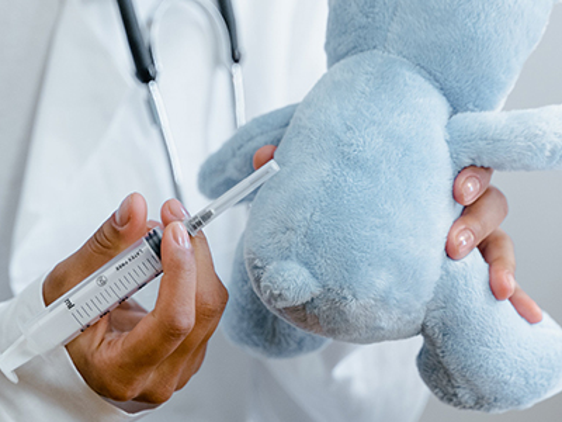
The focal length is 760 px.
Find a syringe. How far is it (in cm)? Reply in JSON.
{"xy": [110, 284], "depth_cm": 35.3}
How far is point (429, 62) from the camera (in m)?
0.335
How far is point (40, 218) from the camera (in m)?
0.448
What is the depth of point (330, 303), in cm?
30.8
